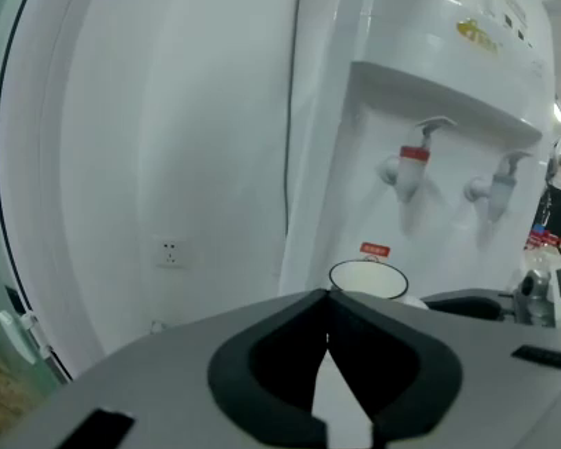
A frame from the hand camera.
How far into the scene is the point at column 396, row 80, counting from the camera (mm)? 140 millimetres
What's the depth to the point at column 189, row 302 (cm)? 54.7 centimetres
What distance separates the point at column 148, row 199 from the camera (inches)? 17.2 inches
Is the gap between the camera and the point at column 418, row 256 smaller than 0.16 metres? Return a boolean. False
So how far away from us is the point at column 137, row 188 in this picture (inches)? 16.7 inches
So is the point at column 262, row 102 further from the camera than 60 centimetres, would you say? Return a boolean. False
